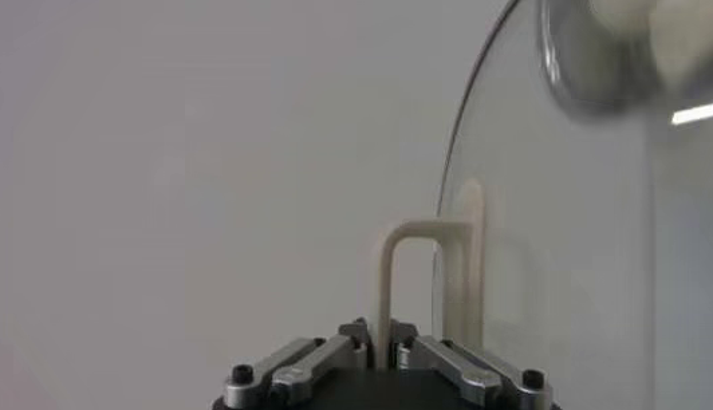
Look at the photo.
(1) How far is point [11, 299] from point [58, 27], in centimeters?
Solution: 36.1 cm.
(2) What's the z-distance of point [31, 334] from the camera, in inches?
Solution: 21.4 in.
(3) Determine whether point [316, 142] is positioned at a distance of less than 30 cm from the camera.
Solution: No.
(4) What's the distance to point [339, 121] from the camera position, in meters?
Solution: 0.554 m.
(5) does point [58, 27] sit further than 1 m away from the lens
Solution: No.
